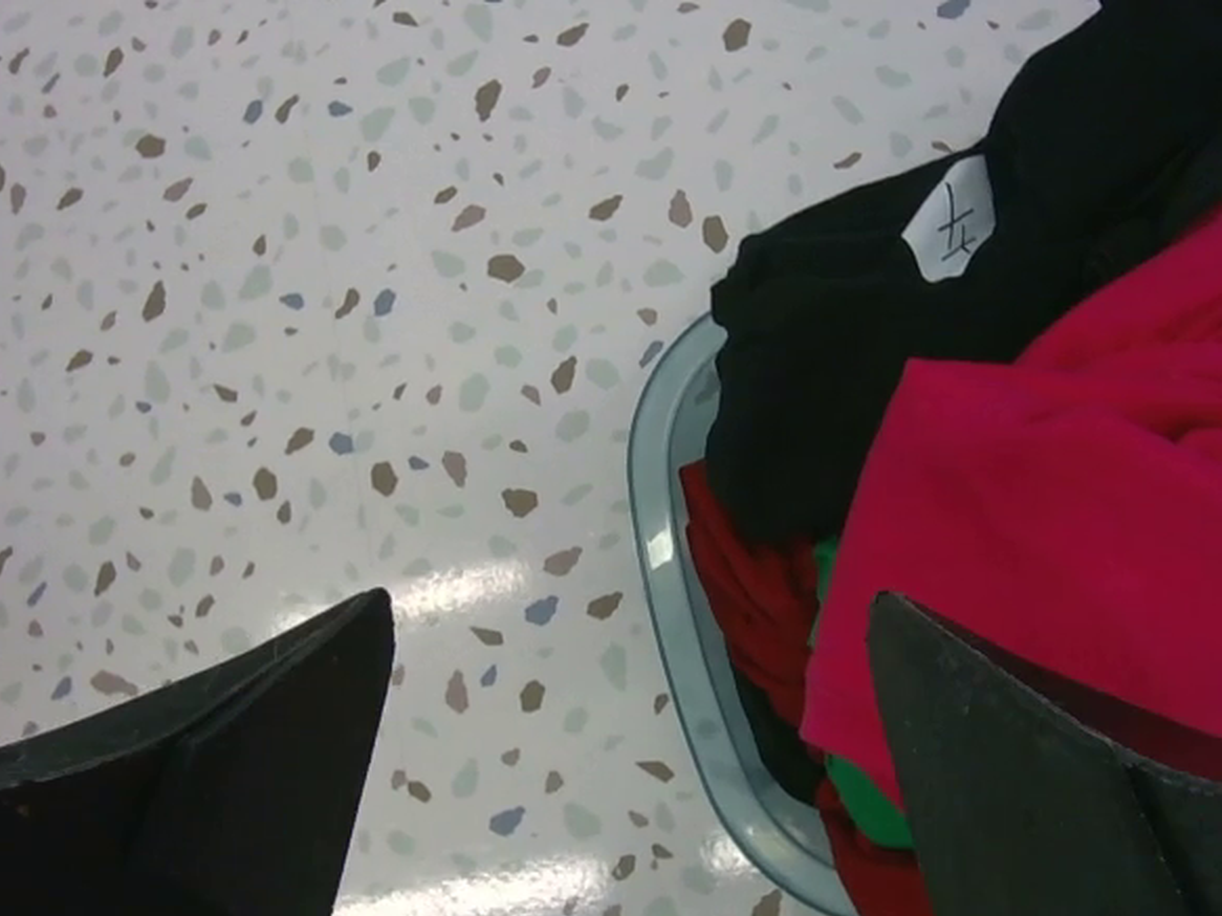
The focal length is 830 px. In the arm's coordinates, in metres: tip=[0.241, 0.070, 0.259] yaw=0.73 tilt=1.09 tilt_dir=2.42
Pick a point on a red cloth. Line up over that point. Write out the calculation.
Red cloth: at (1082, 502)
Spot straight below the gripper: (734, 652)
Gap right in the picture ≈ 0.100 m
Gap up in the picture ≈ 0.032 m
Picture right, in the arm's axes = (cos(yaw), sin(yaw)) = (cos(0.73), sin(0.73)) = (0.745, 0.667)
Picture up, in the arm's axes = (-sin(yaw), cos(yaw)) = (-0.667, 0.745)
Move = gap right × picture right + gap up × picture up = 0.100 × (0.745, 0.667) + 0.032 × (-0.667, 0.745) = (0.053, 0.091) m
New position = tip + move = (0.241, 0.070) + (0.053, 0.091) = (0.294, 0.161) m
Length of the move = √(0.053² + 0.091²) = 0.105 m
Lined up before the move (within 0.02 m)? 0.105 ≥ 0.02, so no
